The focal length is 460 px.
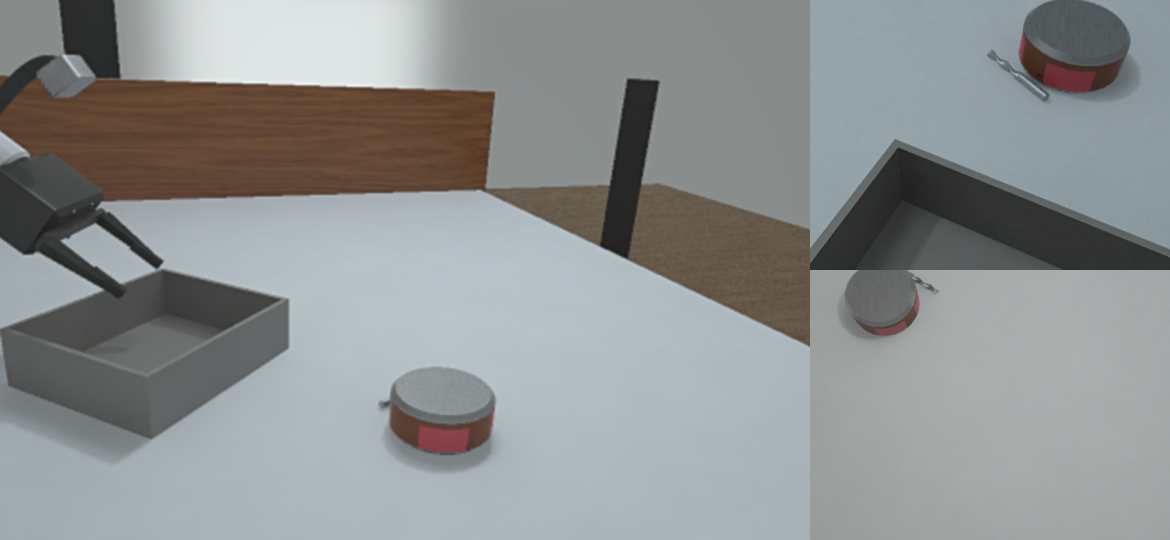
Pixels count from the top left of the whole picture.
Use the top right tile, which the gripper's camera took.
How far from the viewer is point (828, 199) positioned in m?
0.28

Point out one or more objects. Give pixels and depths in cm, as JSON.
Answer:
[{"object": "can", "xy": [1074, 46], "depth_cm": 35.8}]

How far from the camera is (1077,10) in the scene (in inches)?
15.41

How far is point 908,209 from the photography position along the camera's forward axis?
0.915 ft

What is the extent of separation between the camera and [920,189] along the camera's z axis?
0.27 metres

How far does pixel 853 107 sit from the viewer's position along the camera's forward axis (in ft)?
1.11
